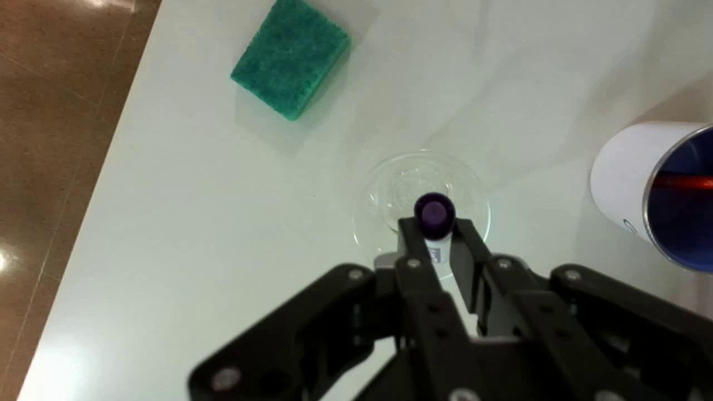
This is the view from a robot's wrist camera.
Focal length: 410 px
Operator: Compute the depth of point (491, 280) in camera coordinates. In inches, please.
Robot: 4.7 in
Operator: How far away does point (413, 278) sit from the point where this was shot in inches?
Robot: 4.7 in
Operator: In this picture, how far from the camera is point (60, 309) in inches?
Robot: 15.7 in
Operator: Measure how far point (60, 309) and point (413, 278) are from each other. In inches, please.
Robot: 16.6 in
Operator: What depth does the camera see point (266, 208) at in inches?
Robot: 14.2 in
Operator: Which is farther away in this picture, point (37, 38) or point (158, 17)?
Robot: point (37, 38)
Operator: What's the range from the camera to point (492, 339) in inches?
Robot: 3.8 in
